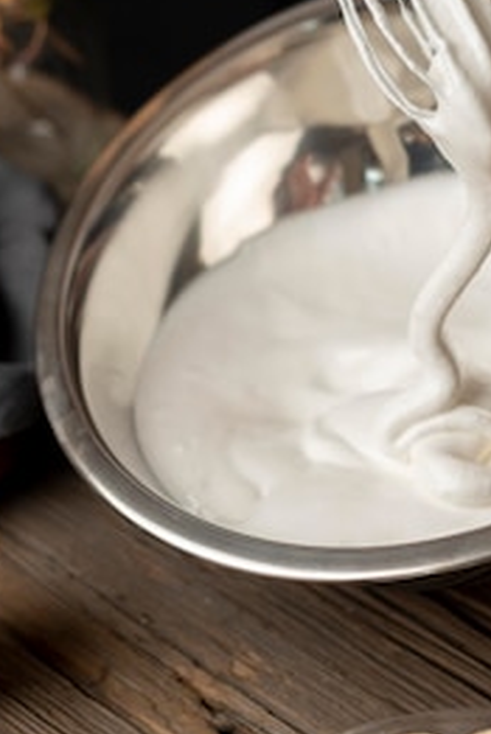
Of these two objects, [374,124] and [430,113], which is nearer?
[430,113]

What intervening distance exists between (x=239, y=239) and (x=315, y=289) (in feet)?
0.21

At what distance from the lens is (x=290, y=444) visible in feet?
3.58

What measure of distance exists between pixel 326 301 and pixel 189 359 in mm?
80

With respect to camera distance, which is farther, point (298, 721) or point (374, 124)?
point (374, 124)

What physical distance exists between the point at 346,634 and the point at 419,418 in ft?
0.35

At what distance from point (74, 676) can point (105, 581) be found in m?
0.07

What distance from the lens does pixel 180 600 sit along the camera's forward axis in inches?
43.4

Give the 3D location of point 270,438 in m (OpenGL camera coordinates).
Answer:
(0.01, -0.03, -1.10)

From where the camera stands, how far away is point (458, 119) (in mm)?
1002

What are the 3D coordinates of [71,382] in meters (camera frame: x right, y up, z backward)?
(-0.08, -0.01, -1.11)

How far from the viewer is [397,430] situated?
1.06 m

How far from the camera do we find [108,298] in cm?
118

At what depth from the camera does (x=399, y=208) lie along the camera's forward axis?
4.01 feet

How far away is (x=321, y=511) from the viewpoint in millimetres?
1041

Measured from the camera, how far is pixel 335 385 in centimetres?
113

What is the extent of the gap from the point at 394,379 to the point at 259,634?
5.5 inches

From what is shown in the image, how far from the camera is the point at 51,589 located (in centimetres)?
112

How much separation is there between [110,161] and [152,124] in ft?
0.11

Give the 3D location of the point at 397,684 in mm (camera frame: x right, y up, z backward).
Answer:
(68, -143, -1050)
